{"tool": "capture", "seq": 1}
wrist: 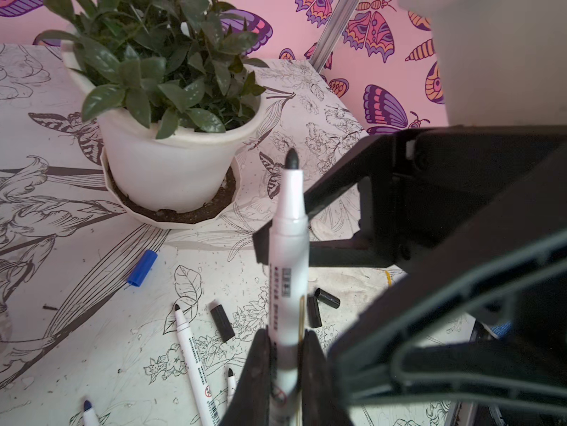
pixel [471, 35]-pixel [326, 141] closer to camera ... pixel [471, 35]
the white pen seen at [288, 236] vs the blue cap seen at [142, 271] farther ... the blue cap
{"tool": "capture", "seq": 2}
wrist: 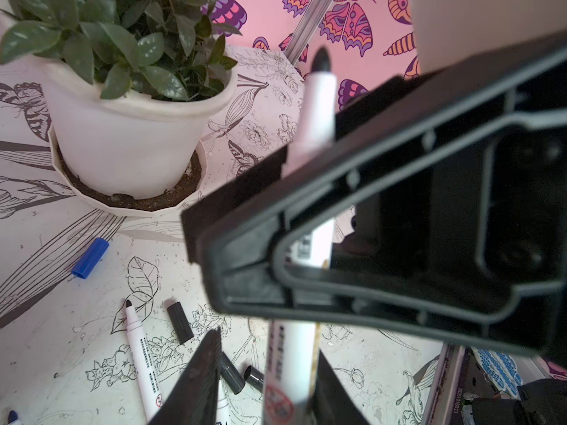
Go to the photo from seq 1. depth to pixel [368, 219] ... 0.12 m
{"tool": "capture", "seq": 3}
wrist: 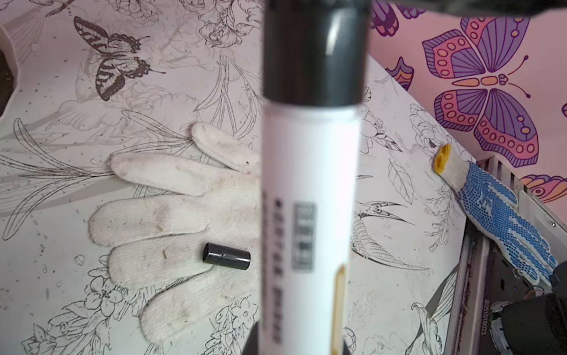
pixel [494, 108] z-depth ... 0.55 m
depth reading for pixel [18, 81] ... 0.24 m
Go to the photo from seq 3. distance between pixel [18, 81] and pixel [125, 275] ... 0.15 m
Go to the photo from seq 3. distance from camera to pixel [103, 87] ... 0.29 m
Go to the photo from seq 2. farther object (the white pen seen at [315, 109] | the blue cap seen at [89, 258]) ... the blue cap
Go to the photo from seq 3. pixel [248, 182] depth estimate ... 0.31 m
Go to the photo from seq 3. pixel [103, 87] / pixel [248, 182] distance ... 0.14 m
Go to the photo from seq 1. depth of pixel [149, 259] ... 0.25 m
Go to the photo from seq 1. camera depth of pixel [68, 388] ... 0.19 m
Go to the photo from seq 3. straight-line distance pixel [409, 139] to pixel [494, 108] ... 0.18 m
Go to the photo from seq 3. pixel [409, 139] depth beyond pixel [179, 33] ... 0.13 m
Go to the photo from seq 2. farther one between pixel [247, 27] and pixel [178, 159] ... pixel [247, 27]
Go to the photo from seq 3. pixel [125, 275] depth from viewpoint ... 0.24 m
